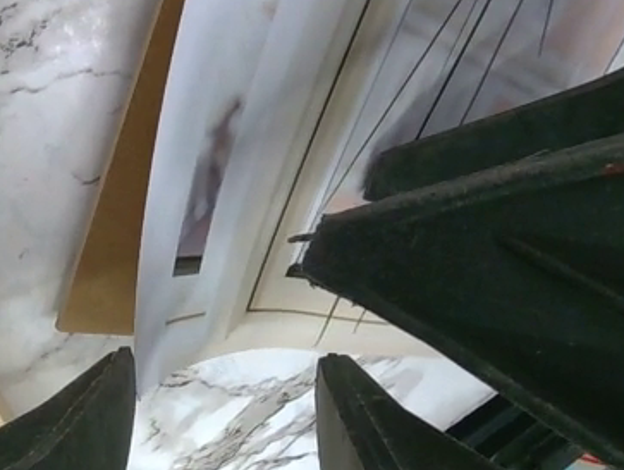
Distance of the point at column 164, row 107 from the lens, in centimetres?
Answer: Its depth is about 15.6 cm.
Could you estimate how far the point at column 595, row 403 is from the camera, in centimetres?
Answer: The camera is 11.9 cm from the point at column 595, row 403.
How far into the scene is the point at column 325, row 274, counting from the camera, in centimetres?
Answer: About 12.9 cm.
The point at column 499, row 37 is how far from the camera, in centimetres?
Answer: I'd say 21.0 cm.
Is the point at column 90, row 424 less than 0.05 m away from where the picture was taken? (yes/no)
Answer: no
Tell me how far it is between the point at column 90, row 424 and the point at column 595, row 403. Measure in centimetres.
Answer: 8.6 cm
